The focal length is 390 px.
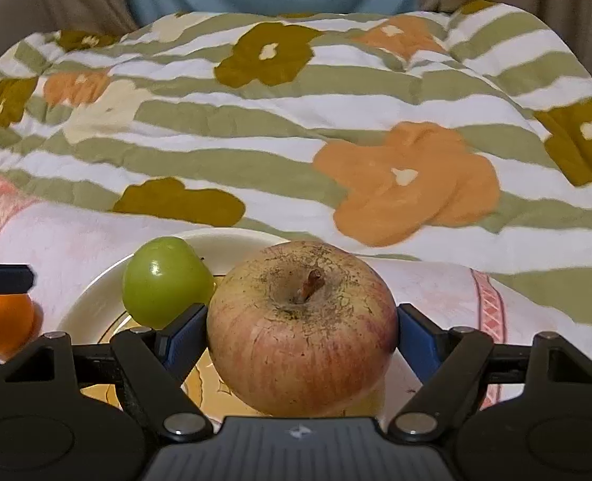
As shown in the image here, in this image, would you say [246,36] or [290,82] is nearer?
[290,82]

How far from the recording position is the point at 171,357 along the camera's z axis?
0.334 ft

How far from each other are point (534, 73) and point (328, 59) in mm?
444

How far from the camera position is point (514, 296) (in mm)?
242

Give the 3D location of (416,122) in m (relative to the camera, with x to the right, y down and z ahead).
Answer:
(0.202, -0.195, 0.618)

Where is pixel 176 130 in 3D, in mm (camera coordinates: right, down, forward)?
(-237, -215, 732)

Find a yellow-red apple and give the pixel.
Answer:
[301, 327]

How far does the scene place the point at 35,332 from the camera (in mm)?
251

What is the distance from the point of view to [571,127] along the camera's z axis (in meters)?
0.563

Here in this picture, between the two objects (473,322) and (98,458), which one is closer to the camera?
(98,458)

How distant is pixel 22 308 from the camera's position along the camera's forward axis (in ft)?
0.784

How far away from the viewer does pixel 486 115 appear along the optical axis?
1.878 feet

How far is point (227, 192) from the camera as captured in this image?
1.946ft

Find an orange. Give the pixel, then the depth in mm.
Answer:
(0, 322), 222 mm

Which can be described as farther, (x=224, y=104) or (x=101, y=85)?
(x=101, y=85)

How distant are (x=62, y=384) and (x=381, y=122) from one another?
25.32 inches

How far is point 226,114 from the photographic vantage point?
2.376 feet

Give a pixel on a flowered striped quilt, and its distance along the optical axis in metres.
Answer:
(293, 129), 0.666 metres

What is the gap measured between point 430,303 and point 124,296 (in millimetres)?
186

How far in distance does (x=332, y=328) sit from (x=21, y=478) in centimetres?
9.1
